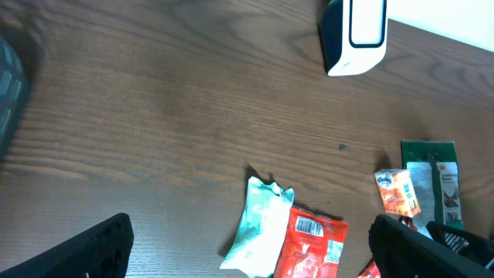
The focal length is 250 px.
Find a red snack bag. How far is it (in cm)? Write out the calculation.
Position in the image: (316, 232)
Edges: (284, 242), (340, 256)
Apparent span = sqrt((340 - 284)^2 + (256 - 242)^2) = 58 px
True span ≈ 8.9 cm
Depth = focal length * true span / apparent span = 250 * 8.9 / 58 = 38.4 cm
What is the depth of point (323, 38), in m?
0.44
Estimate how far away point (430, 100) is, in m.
0.52
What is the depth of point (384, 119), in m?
0.47
